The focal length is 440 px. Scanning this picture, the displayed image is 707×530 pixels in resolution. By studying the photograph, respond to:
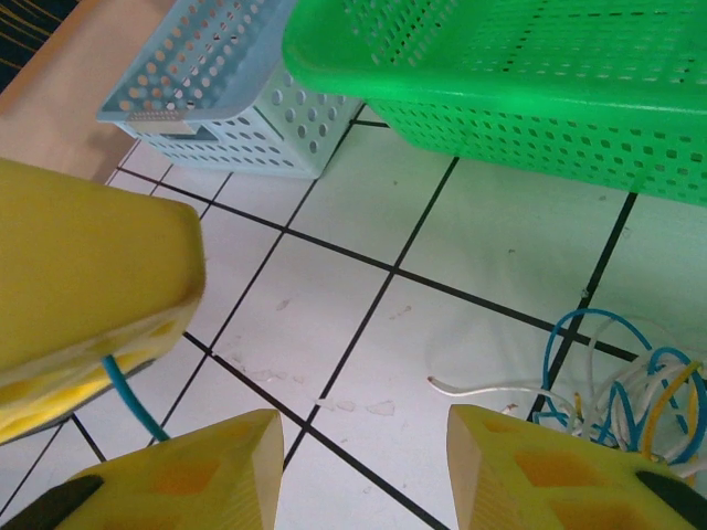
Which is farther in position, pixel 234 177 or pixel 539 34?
pixel 234 177

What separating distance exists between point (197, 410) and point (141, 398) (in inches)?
2.27

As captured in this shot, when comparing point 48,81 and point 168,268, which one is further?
point 48,81

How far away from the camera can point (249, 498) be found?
69mm

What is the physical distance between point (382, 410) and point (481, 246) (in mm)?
100

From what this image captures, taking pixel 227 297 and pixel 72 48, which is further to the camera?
pixel 72 48

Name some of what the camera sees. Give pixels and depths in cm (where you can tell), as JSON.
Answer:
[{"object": "green basket", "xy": [552, 99], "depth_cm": 13.6}, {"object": "light blue basket", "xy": [221, 99]}]

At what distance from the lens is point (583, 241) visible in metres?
0.210

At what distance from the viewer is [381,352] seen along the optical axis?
0.769 ft

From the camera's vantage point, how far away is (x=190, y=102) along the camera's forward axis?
427mm

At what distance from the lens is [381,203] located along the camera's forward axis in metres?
0.283

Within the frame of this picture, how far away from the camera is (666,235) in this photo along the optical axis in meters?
0.193

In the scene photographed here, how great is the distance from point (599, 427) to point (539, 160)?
0.122 meters

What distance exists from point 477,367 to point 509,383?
1.6 centimetres

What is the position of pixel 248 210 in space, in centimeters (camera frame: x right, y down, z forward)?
(-8.4, -4.7, 34.7)

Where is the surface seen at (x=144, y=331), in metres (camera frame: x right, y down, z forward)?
(-0.031, 0.009, 0.065)

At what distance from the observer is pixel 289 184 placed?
33.6 centimetres

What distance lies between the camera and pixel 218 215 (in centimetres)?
36.3
